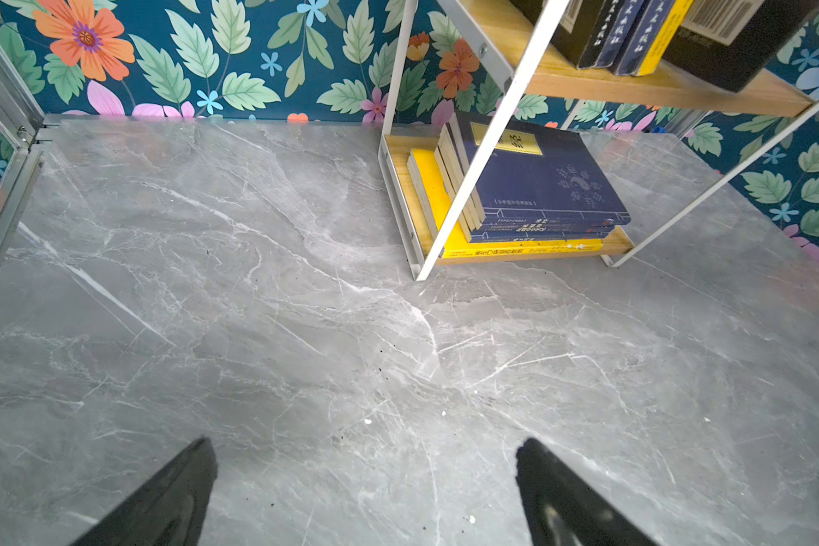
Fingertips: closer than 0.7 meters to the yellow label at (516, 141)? Yep.
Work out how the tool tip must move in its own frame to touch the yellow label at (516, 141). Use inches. Right: 6.7 inches / up: 2.3 inches / forward: 12.8 inches.
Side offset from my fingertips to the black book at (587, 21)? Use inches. Right: 5.1 inches.
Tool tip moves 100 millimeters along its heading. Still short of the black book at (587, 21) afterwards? Yep.
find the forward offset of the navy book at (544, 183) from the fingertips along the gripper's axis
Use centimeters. 28.3 centimeters.
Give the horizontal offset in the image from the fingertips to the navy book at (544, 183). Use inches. Right: 7.5 inches.
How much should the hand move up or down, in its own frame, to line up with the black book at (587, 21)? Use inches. Up: 5.2 inches.
